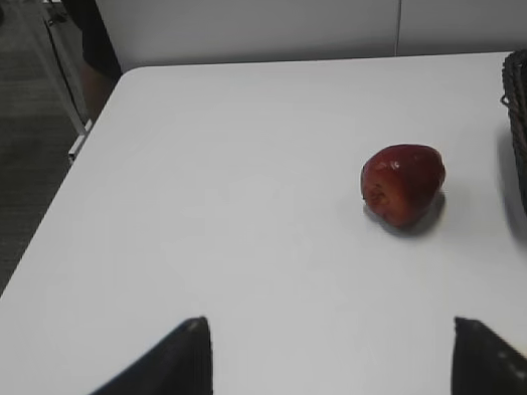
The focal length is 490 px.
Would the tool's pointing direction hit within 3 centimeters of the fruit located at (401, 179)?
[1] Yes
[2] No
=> [2] No
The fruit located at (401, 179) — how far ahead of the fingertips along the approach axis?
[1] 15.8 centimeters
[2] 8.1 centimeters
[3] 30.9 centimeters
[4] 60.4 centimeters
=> [3] 30.9 centimeters
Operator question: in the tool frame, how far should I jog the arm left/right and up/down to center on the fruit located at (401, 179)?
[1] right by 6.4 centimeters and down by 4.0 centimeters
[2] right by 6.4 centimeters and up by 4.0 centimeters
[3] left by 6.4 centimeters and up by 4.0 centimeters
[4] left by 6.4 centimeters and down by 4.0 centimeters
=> [1] right by 6.4 centimeters and down by 4.0 centimeters
